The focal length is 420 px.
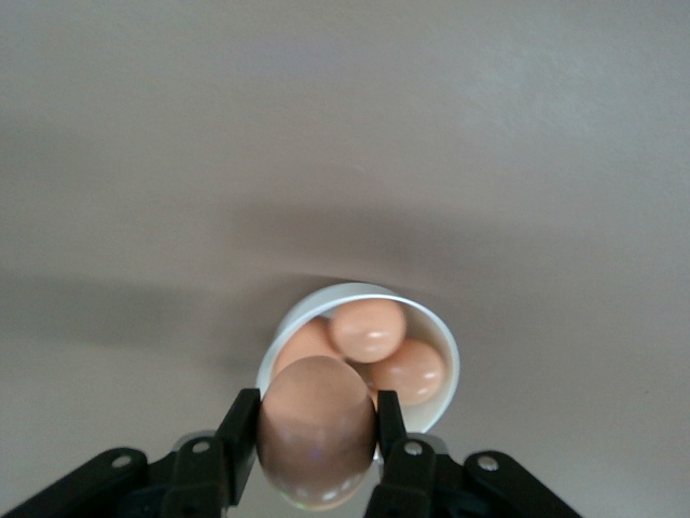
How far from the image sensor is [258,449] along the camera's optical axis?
0.148 m

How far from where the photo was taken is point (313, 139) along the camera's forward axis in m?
0.239

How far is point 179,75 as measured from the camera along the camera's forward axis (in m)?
0.215

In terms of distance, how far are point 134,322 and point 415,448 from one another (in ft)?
0.676

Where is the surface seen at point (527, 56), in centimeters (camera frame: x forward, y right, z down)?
(24.7, 10.7, -12.2)

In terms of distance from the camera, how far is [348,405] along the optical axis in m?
0.148

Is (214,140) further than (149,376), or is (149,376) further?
(149,376)

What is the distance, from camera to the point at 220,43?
8.41 inches

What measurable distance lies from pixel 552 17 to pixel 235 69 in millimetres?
185

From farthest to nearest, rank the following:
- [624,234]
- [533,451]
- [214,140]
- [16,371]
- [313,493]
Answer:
[533,451] > [624,234] > [16,371] > [214,140] > [313,493]

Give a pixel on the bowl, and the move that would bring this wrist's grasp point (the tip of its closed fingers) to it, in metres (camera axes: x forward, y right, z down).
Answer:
(355, 295), offset (0.076, 0.015, -0.040)

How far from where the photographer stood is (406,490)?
0.304 ft

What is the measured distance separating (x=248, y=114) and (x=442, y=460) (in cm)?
19.3

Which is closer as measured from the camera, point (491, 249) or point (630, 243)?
point (491, 249)

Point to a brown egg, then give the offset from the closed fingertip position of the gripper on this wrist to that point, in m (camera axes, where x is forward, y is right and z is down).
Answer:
[316,431], offset (-0.024, 0.000, -0.003)

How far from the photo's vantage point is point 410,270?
28.0cm

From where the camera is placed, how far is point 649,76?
0.874ft

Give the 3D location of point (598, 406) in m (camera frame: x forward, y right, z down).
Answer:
(0.362, 0.220, 0.127)

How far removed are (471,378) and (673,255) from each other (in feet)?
0.601
